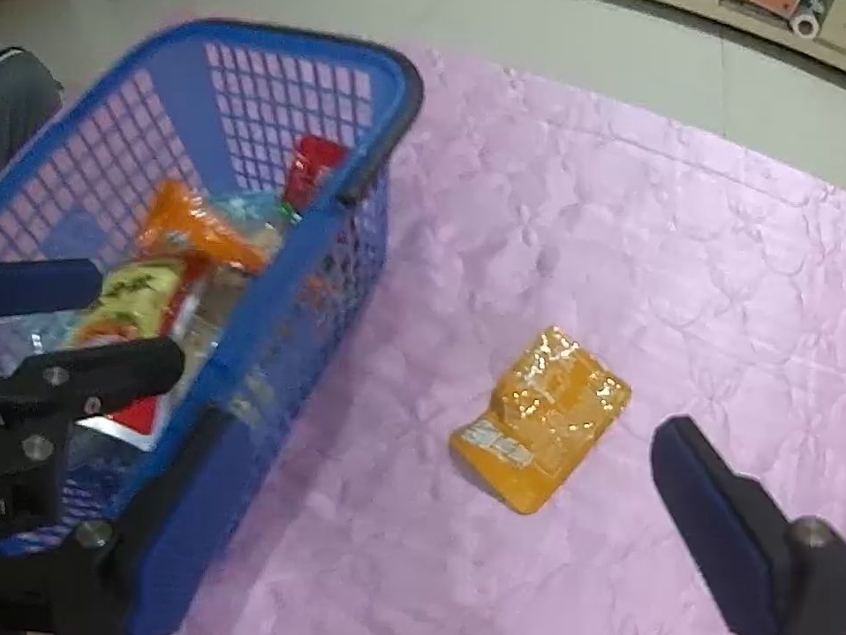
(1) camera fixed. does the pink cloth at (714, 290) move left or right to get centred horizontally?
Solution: Left.
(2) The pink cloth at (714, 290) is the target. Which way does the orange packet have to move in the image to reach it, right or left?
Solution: Right.
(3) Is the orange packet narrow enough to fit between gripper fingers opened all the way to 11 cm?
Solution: Yes.
